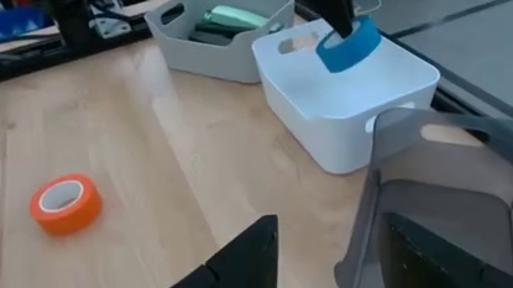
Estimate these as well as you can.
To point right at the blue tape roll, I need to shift two inches right and one inch up.
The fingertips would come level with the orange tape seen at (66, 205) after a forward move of eleven inches.
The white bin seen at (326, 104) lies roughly sixteen inches from the fingertips.
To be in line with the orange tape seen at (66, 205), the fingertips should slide nine inches left.
